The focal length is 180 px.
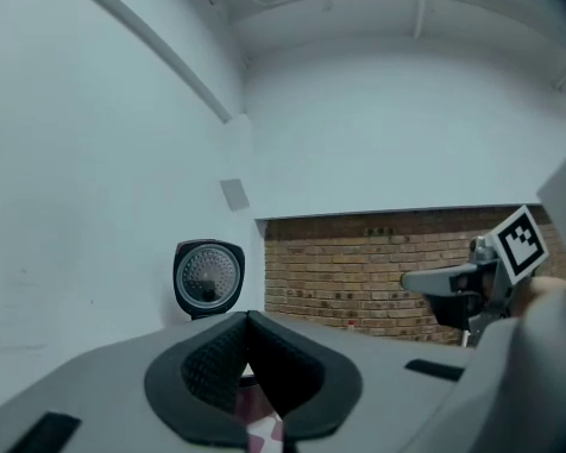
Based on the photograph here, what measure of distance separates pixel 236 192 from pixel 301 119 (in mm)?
707

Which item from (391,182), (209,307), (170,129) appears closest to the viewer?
(209,307)

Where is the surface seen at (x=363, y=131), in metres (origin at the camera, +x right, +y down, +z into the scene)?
(0.540, -0.610, 1.083)

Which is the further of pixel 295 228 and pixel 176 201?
pixel 295 228

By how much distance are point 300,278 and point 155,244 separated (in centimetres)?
93.2

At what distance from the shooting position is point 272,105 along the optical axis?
1263 mm

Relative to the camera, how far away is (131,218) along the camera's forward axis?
0.488 meters

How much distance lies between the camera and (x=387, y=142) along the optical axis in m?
1.042

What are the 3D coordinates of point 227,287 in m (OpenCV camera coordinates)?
(-0.199, 0.227, 0.619)

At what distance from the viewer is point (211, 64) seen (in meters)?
0.862

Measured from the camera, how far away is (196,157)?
85.7cm

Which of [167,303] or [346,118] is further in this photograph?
[346,118]

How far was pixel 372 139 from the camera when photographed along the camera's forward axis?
1065mm

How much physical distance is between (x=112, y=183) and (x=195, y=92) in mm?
793

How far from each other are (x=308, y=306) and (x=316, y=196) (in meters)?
0.724

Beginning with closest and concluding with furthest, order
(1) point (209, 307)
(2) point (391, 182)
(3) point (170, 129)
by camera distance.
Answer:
(1) point (209, 307) → (3) point (170, 129) → (2) point (391, 182)

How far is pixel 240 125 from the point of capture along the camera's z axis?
112.3 centimetres

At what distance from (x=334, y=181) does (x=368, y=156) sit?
26.7 cm

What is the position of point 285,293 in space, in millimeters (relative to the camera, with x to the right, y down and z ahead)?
(30, 467, 1225)

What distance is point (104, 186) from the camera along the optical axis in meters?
0.386

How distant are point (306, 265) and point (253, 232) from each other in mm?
424

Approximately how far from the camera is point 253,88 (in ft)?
4.383

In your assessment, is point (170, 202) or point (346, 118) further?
point (346, 118)
